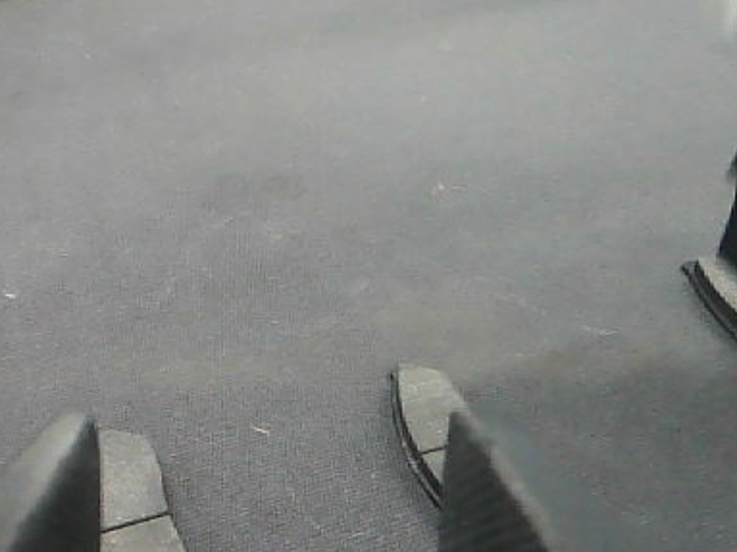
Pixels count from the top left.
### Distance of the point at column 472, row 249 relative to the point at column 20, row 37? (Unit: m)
approx. 0.442 meters

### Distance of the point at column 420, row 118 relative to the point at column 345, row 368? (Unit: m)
approx. 0.266 meters

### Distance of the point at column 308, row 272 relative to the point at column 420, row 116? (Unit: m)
approx. 0.200 meters

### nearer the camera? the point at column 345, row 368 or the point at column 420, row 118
the point at column 345, row 368

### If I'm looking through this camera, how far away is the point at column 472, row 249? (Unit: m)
approx. 0.563 meters

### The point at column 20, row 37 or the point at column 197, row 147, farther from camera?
the point at column 20, row 37

